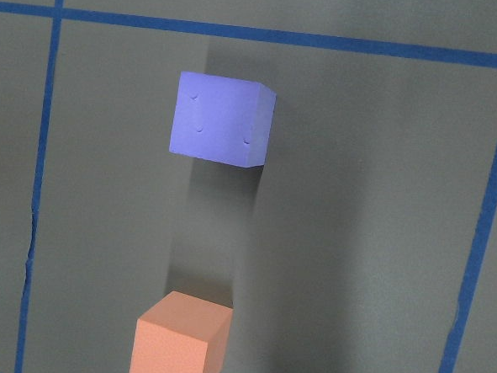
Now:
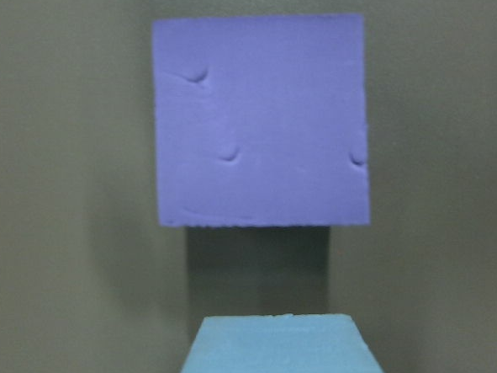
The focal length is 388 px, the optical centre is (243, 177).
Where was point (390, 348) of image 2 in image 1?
[278, 242]
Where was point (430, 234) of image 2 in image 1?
[310, 190]
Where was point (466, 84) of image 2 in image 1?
[344, 116]
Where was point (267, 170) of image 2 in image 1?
[212, 138]
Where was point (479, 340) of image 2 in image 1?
[324, 250]
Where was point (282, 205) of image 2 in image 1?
[215, 153]
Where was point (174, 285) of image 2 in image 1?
[182, 188]
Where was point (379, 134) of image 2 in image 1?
[294, 134]
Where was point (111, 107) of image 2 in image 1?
[169, 95]
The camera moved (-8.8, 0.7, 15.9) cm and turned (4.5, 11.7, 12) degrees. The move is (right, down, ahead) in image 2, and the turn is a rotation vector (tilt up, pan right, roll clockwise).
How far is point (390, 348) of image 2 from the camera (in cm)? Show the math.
Same point in image 1: (278, 242)
Lens distortion: small
Without the rotation = (278, 242) rotated by (-4.5, -11.7, -12) degrees = (215, 273)
Disparity in x = 215 - 390 = -175 px
Pixels from centre = 215 - 243 = -28 px
Depth = (focal length * move right - pixels from centre * move ahead) / disparity = (388 * (-8.8) - (-28) * 15.9) / (-175) = (-3414.4 - (-445.2)) / (-175) = -2969.2 / (-175) = 17.0 cm
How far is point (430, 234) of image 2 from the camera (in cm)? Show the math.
Same point in image 1: (310, 190)
Lens distortion: small
Without the rotation = (310, 190) rotated by (-4.5, -11.7, -12) degrees = (235, 214)
Disparity in x = 235 - 430 = -195 px
Pixels from centre = 235 - 243 = -8 px
Depth = (focal length * move right - pixels from centre * move ahead) / disparity = (388 * (-8.8) - (-8) * 15.9) / (-195) = (-3414.4 - (-127.2)) / (-195) = -3287.2 / (-195) = 16.9 cm
